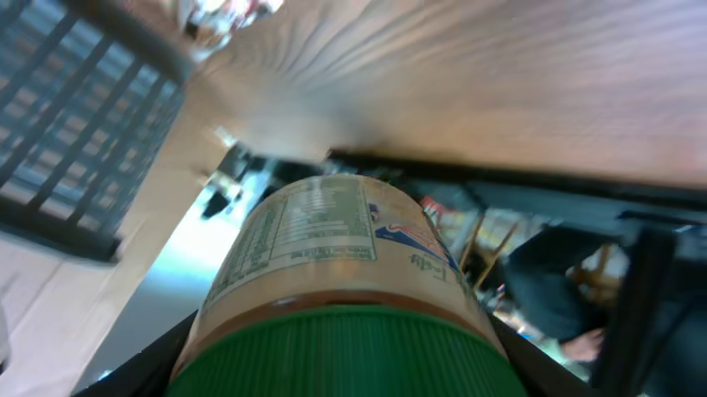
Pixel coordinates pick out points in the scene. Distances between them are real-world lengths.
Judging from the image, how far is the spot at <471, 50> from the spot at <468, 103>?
about 5.5 centimeters
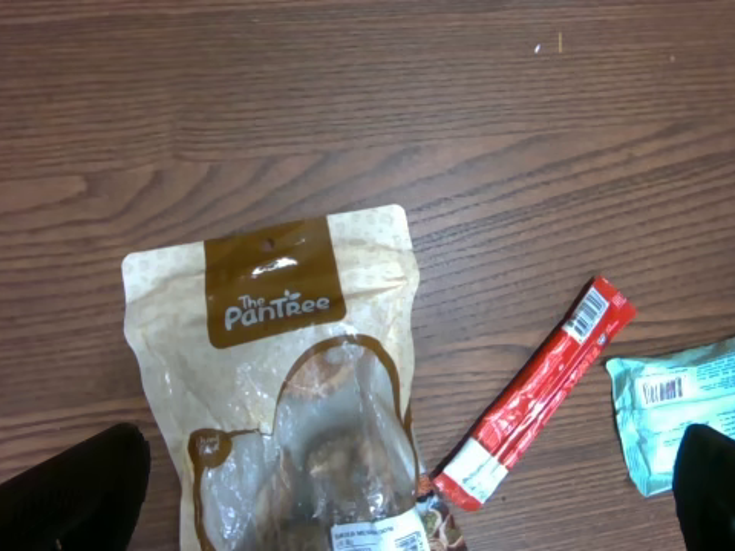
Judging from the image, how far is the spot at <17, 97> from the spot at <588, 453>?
about 38.5 centimeters
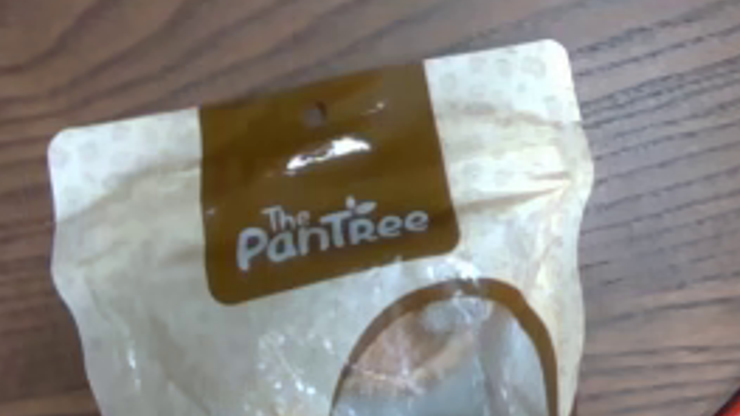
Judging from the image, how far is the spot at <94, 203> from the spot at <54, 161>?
about 1.8 centimeters
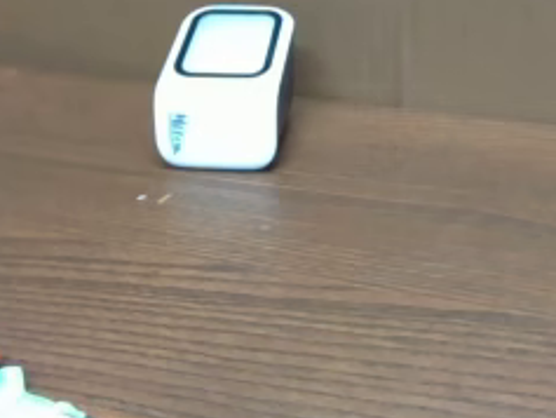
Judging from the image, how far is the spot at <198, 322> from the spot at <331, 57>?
about 31.9 centimeters
